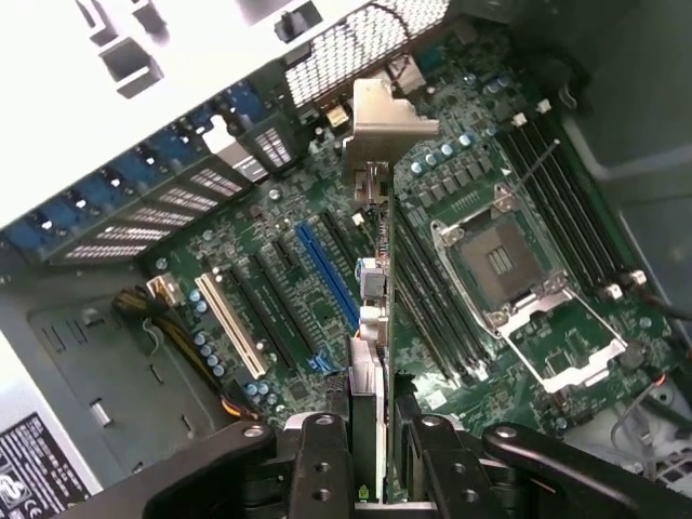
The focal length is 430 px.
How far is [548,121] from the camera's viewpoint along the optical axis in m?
0.316

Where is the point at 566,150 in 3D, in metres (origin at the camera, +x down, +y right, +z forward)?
(-0.086, 0.167, 0.318)

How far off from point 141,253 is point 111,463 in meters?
0.162

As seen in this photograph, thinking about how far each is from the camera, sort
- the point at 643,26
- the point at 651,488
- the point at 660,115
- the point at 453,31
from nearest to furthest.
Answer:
the point at 651,488, the point at 643,26, the point at 660,115, the point at 453,31

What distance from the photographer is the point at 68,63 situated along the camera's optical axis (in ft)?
1.058

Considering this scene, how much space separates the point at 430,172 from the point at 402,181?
0.022 metres

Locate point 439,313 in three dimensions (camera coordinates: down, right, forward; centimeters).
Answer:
(3.6, 7.1, 32.1)

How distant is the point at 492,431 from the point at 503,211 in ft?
0.799

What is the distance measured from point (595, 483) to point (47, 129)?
40.4cm

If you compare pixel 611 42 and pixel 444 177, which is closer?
pixel 611 42

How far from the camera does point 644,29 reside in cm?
21.5

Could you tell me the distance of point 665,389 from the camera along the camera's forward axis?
0.341 metres

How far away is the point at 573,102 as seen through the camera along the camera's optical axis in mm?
295

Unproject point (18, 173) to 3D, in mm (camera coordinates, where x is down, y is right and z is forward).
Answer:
(-37, -132, 170)

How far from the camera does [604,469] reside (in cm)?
8.5

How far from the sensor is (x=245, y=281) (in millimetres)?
322

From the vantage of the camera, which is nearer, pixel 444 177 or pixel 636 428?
pixel 444 177

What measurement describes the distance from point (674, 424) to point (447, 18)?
14.21 inches

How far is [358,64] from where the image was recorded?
0.267 m

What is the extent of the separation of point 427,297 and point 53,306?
23.7 cm

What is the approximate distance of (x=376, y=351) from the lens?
15.0 centimetres

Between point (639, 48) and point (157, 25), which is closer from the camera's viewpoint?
point (639, 48)

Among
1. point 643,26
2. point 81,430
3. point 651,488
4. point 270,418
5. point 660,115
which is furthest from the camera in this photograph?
point 270,418
